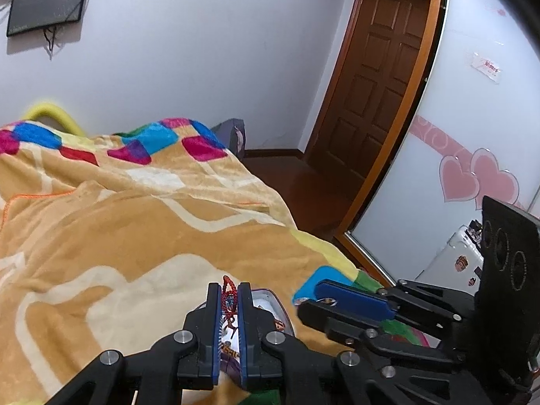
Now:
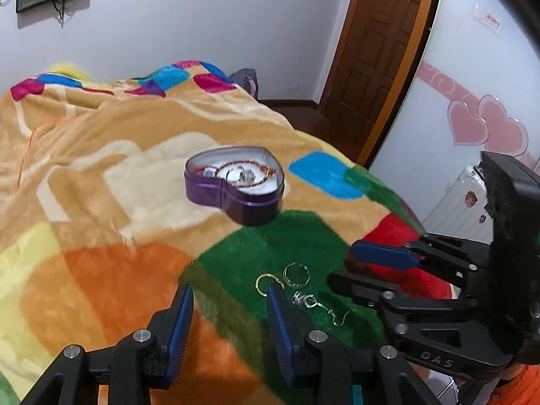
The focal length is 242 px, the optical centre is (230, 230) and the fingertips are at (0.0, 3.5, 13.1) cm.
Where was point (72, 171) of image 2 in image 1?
[51, 307]
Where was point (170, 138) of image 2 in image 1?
[160, 264]
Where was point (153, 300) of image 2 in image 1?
out of view
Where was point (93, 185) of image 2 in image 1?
[78, 336]
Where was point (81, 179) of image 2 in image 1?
[62, 324]
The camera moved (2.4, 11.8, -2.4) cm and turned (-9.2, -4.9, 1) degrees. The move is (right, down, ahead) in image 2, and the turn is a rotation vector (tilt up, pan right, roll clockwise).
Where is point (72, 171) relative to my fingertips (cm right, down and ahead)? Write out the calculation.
Same point in image 1: (51, 307)
Lens distortion: too large to triangulate
Estimated depth ≈ 23.1 cm
Right of the camera ≈ -18.5 cm
Down from the camera ≈ -6.9 cm
From the fingertips = (right, down, depth) - fingertips = (-18.5, -6.9, 23.1) - (0.0, 3.5, 13.1) = (-18.5, -10.4, 10.0) cm
Between the fingers? no
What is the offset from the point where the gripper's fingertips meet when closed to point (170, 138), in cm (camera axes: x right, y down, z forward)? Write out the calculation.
Same point in image 1: (160, 264)
Lens distortion: too large to triangulate
Estimated depth ≈ 29.7 cm
Right of the camera ≈ -8.0 cm
Down from the camera ≈ -12.3 cm
From the fingertips = (right, down, depth) - fingertips = (-8.0, -12.3, 29.7) - (0.0, 3.5, 13.1) = (-8.0, -15.8, 16.6) cm
Between the fingers? no
